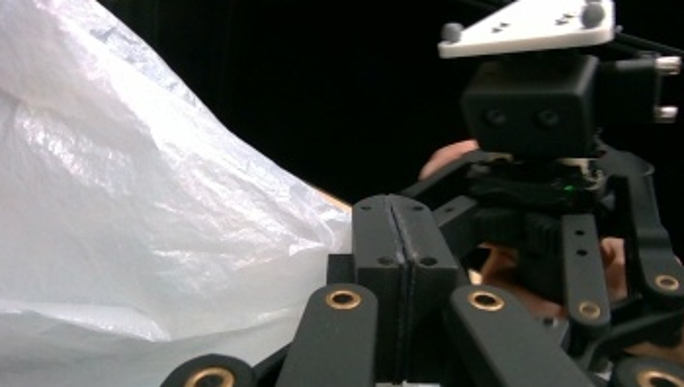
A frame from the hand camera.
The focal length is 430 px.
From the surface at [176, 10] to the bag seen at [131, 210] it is 175 centimeters.
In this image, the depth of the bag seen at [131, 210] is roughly 13 centimeters.
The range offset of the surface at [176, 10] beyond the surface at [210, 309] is 150 centimeters.
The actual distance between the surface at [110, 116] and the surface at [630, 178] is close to 17 centimeters.
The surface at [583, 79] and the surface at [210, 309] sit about 13 centimeters from each other.
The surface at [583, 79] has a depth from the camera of 12 centimeters.
